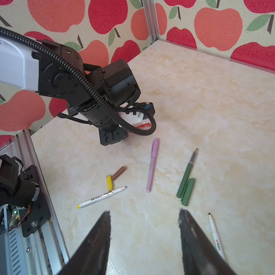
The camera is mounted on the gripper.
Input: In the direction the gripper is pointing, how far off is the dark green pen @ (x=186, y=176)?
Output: 21.1 centimeters
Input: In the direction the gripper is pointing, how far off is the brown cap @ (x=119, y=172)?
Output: 25.6 centimeters
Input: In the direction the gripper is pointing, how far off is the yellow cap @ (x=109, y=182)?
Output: 23.5 centimeters
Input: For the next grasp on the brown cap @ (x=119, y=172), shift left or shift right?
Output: left
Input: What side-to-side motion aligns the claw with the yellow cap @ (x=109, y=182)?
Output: 8.5 centimeters left
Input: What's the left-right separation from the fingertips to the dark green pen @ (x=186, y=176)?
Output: 10.0 centimeters right
